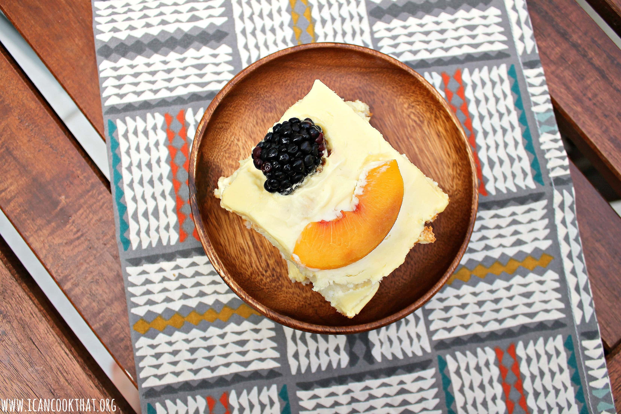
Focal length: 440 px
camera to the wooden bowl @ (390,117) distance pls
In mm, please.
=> 233 millimetres
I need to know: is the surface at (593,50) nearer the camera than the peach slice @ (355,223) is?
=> No
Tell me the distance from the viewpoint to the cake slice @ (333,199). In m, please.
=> 0.194 metres
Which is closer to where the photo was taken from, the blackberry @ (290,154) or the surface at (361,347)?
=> The blackberry @ (290,154)
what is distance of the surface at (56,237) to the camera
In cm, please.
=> 25.5 centimetres
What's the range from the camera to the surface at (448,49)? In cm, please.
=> 26.4 centimetres
